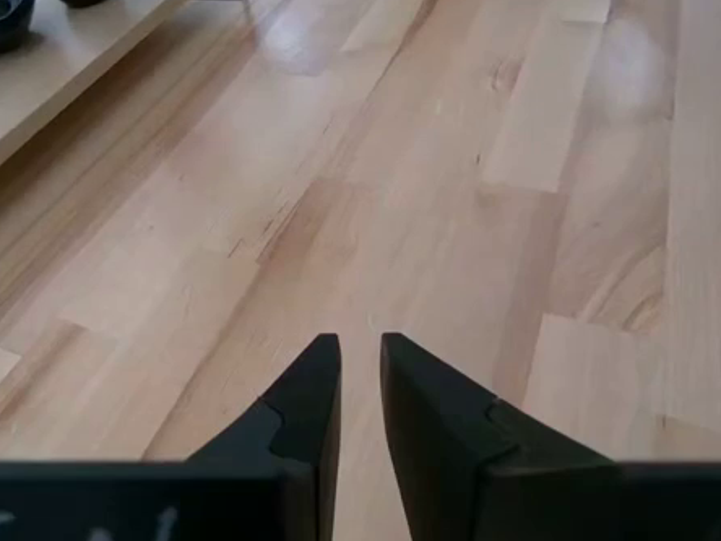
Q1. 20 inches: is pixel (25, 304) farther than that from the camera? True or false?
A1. false

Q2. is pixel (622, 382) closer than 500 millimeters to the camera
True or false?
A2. true

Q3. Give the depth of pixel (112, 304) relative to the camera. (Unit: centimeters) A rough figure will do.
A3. 27 centimeters

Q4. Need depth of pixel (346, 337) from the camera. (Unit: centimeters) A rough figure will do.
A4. 25 centimeters

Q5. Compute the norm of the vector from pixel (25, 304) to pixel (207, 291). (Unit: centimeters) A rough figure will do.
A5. 11 centimeters

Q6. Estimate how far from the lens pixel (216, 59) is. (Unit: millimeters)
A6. 432 millimeters

